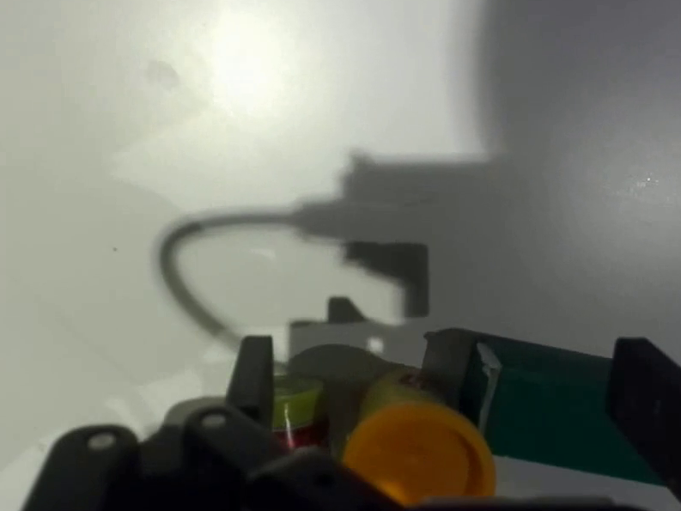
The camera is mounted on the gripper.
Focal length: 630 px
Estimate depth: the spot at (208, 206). around 24.6 cm
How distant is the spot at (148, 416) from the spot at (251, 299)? around 6.9 cm
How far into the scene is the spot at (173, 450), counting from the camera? around 11.3 cm
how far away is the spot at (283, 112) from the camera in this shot around 23.8 cm
